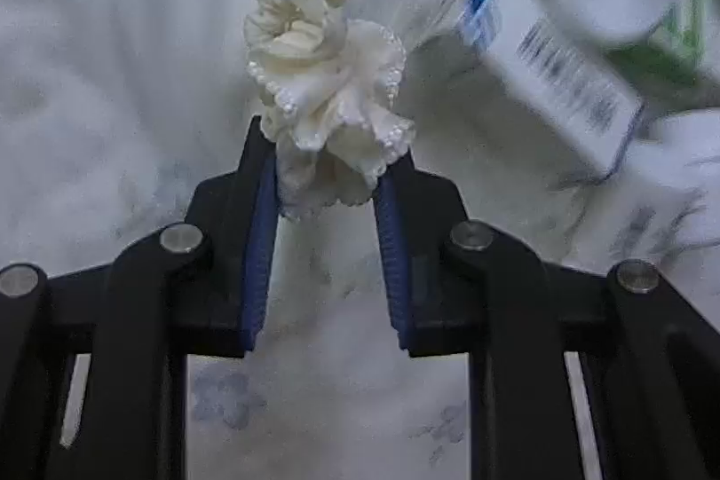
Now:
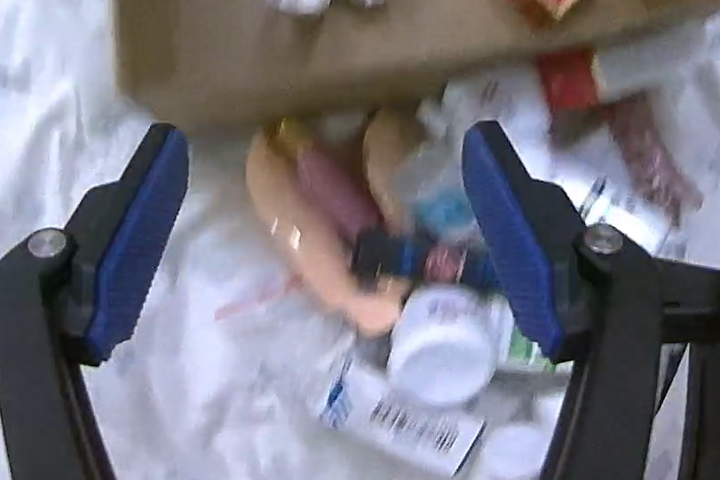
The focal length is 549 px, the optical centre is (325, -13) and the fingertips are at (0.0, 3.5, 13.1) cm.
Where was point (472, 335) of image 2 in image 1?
out of view
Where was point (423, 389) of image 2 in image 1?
[595, 4]
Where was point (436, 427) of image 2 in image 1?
[592, 91]
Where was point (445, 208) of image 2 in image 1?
out of view
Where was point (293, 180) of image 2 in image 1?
out of view
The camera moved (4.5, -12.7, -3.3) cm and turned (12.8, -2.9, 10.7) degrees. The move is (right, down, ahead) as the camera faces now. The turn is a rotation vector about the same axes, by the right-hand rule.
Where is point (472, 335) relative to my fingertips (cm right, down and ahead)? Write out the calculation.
Same point in image 1: out of view, so can't triangulate
Depth by eye: about 15.8 cm
Right of the camera: about 5.1 cm
Down from the camera: about 12.1 cm
Offset = (right, down, depth) - fingertips = (5.1, 12.1, 15.8) - (0.0, 3.5, 13.1) = (5.1, 8.6, 2.7) cm
If I closed now, would that point be between the fingertips? no
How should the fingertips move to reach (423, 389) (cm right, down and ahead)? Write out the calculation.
Same point in image 1: (595, 4)
Lens distortion: too large to triangulate
Depth by eye: about 15.7 cm
Right of the camera: about 3.5 cm
Down from the camera: about 14.5 cm
Offset = (right, down, depth) - fingertips = (3.5, 14.5, 15.7) - (0.0, 3.5, 13.1) = (3.5, 11.0, 2.6) cm
If I closed now, would that point be between the fingertips? no
